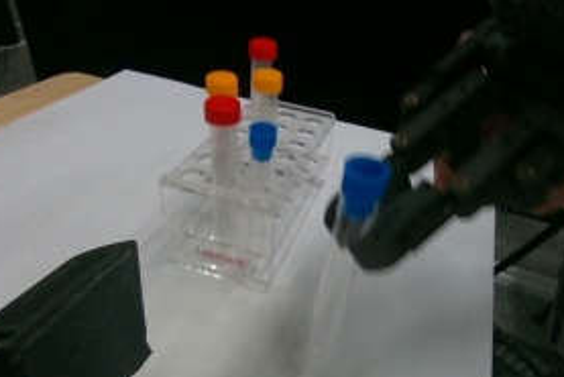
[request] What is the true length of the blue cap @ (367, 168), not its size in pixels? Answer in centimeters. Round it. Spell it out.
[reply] two centimetres
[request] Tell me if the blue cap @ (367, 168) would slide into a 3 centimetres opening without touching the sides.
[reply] yes
